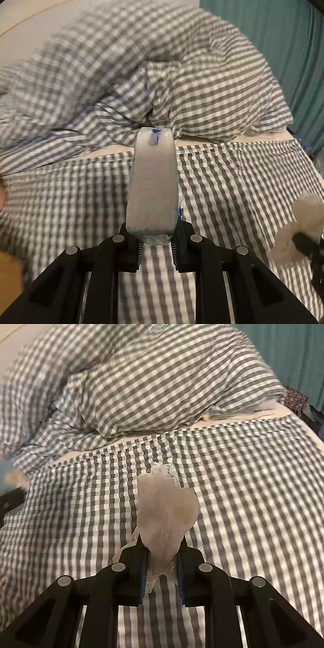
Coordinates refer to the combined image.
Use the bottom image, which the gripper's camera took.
the point at <145, 443> range from camera - 0.351 meters
foreground pick, the point at <190, 418> vs the point at <85, 513> - the point at <85, 513>
the point at <305, 528> depth value - 0.198 meters
the point at <112, 422> depth estimate - 0.328 meters
depth of the point at <249, 585> - 0.061 meters
depth of the point at <235, 562> - 0.203 meters
